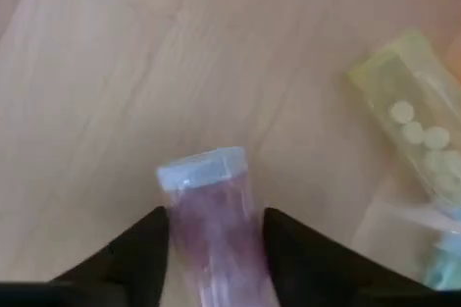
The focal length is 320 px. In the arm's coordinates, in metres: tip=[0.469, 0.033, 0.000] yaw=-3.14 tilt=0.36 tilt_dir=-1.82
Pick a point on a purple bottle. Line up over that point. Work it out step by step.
Purple bottle: at (213, 233)
Where the gripper would land: (217, 224)
Gap right in the picture ≈ -0.002 m
Gap up in the picture ≈ -0.002 m
Picture right, in the arm's axes = (cos(yaw), sin(yaw)) = (cos(-3.14), sin(-3.14)) = (-1.000, -0.002)
Picture up, in the arm's axes = (-sin(yaw), cos(yaw)) = (0.002, -1.000)
Move = gap right × picture right + gap up × picture up = -0.002 × (-1.000, -0.002) + (-0.002) × (0.002, -1.000) = (0.002, 0.002) m
Target = tip + move = (0.469, 0.033) + (0.002, 0.002) = (0.471, 0.035) m
Distance to move = √(0.002² + 0.002²) = 0.003 m
Lined up before the move (within 0.02 m)? 0.003 < 0.02, so yes
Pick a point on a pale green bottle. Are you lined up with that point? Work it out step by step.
Pale green bottle: at (431, 127)
Where the gripper would land: (217, 224)
Gap right in the picture ≈ 0.073 m
Gap up in the picture ≈ 0.034 m
Picture right, in the arm's axes = (cos(yaw), sin(yaw)) = (cos(-3.14), sin(-3.14)) = (-1.000, -0.002)
Picture up, in the arm's axes = (-sin(yaw), cos(yaw)) = (0.002, -1.000)
Move = gap right × picture right + gap up × picture up = 0.073 × (-1.000, -0.002) + 0.034 × (0.002, -1.000) = (-0.073, -0.034) m
Target = tip + move = (0.469, 0.033) + (-0.073, -0.034) = (0.396, -0.001) m
Distance to move = √((-0.073)² + (-0.034)²) = 0.081 m
Lined up (within 0.02 m)? 0.081 ≥ 0.02, so no
